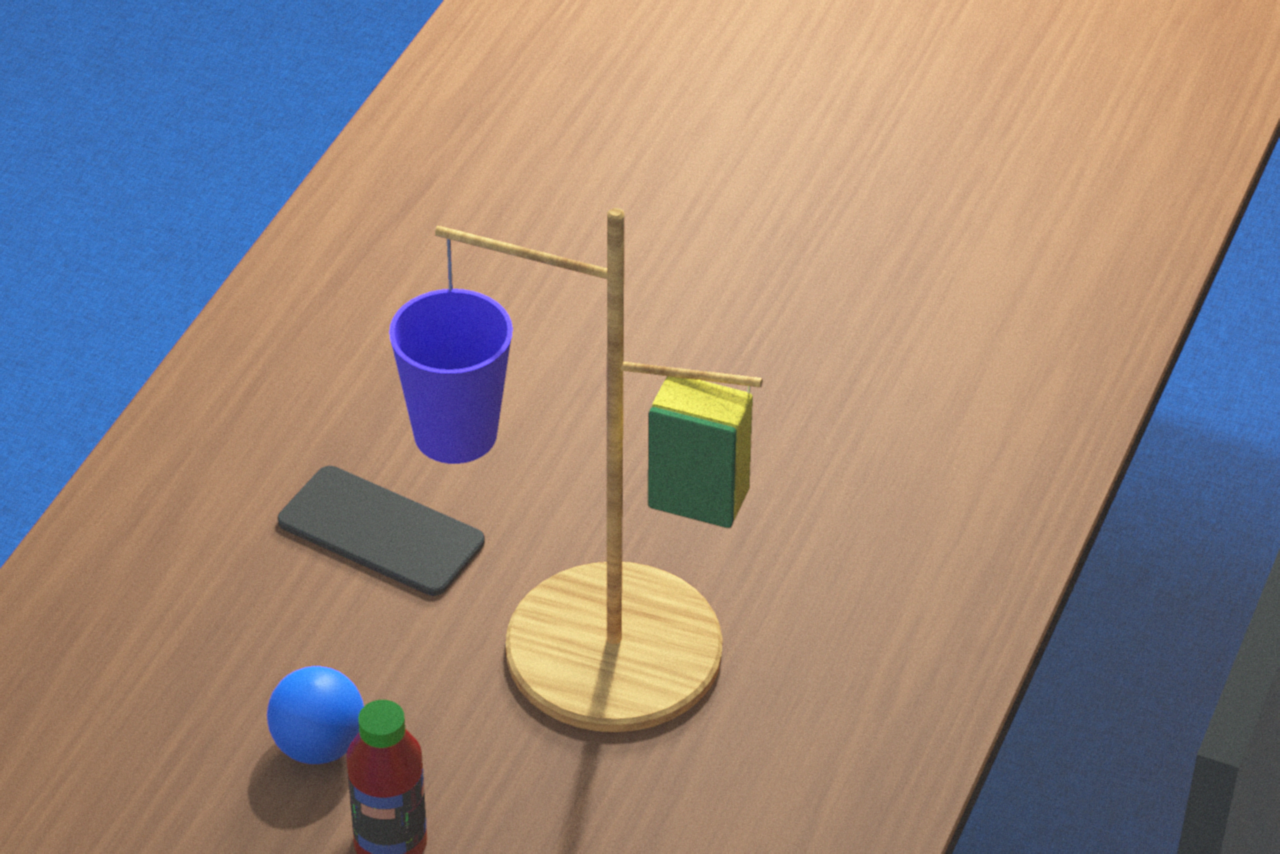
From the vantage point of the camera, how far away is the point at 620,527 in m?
2.215

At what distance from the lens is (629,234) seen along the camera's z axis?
262.9 cm

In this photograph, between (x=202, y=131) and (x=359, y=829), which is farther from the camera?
(x=202, y=131)

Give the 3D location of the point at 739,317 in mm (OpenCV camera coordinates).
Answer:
(78, -86, 2560)

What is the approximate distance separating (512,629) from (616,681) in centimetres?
8.8

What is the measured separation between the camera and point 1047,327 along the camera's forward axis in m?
2.555

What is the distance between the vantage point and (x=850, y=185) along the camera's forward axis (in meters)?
2.675

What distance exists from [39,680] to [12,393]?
159.9 centimetres

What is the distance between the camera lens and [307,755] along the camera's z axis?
7.225 feet

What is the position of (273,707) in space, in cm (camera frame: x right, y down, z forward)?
(-24.9, 19.1, 220.5)

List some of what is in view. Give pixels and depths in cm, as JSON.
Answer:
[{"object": "bottle", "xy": [386, 783], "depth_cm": 210.9}, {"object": "sponge", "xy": [699, 450], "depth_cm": 208.5}]

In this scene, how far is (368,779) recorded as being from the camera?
210.9 cm

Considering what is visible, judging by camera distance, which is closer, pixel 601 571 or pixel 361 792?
pixel 361 792

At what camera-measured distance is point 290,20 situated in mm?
4351

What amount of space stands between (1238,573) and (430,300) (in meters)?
1.755

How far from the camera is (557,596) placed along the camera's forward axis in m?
2.329

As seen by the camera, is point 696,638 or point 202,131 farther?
point 202,131

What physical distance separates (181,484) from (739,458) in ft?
1.717
